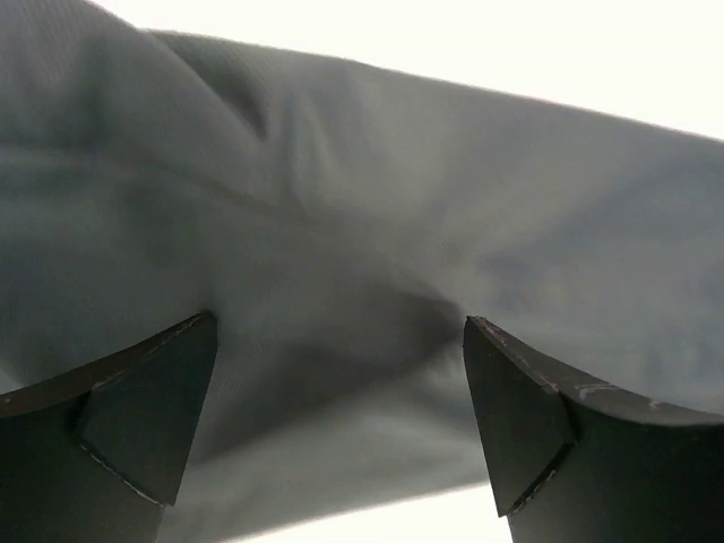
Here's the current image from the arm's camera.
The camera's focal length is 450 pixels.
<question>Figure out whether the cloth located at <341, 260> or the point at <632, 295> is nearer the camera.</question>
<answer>cloth located at <341, 260></answer>
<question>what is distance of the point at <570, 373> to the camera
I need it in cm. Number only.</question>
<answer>9.4</answer>
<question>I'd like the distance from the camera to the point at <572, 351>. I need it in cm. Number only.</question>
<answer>23.3</answer>
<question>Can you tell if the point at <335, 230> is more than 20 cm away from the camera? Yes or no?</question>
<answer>no</answer>
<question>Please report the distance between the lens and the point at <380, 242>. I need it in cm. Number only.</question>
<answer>16.9</answer>
